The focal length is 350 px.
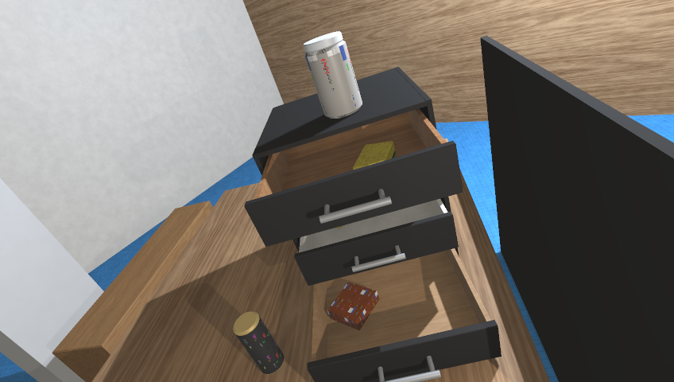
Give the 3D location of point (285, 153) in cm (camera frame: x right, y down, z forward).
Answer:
(-12.0, -8.7, 81.0)

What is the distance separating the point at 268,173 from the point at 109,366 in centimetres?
67.2

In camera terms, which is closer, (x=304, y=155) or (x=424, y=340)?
(x=424, y=340)

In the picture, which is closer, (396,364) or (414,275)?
(396,364)

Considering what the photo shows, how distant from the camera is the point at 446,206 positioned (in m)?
0.726

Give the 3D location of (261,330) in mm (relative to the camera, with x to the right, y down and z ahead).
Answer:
(-142, 264, 654)

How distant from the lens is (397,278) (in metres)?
0.792

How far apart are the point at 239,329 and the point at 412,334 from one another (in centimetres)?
32.5

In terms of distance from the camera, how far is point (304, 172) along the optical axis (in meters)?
0.742

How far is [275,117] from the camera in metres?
0.834

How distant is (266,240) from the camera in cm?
54.6

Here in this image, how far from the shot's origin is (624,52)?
6.712ft

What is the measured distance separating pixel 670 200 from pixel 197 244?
1219mm

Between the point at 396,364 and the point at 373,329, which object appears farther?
the point at 373,329

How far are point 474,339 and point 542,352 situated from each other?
84.7 cm

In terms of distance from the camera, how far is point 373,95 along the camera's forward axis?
0.735 metres

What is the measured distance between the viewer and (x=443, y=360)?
0.579 metres

